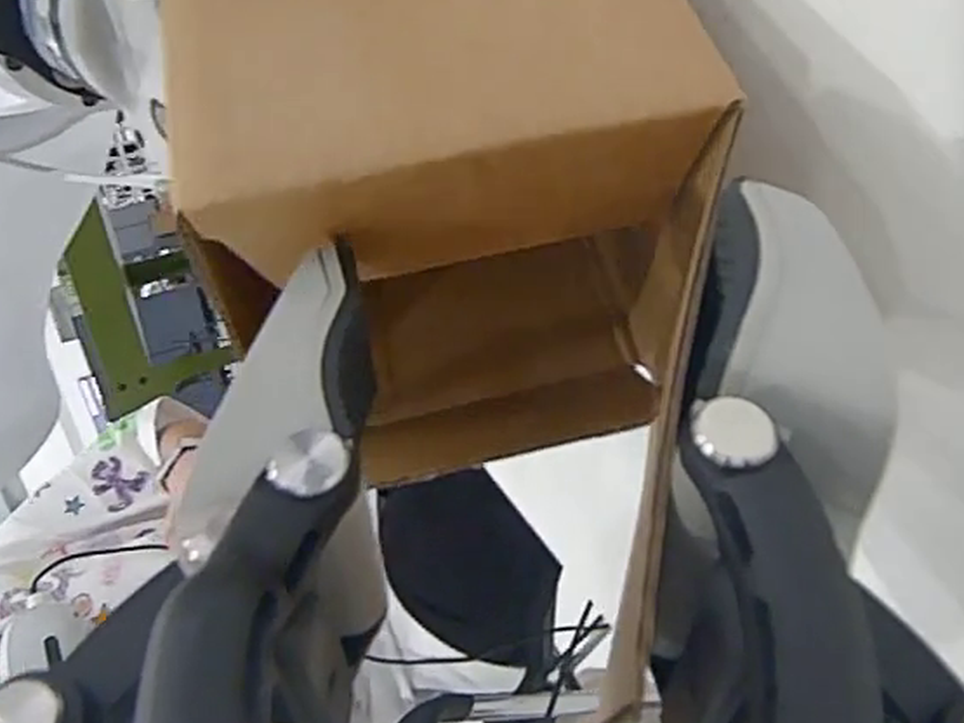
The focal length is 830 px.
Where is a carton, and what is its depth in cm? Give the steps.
Pixel: (422, 33)
Opposite edges: (172, 192), (739, 113)
Size in pixels = sqrt((739 - 172)^2 + (192 - 113)^2) = 572 px
Actual size ≈ 8.1 cm
Depth = focal length * actual size / size in pixels = 830 * 8.1 / 572 = 11.8 cm
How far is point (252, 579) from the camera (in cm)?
7.5
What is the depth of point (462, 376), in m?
0.16
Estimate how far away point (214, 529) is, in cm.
8.2
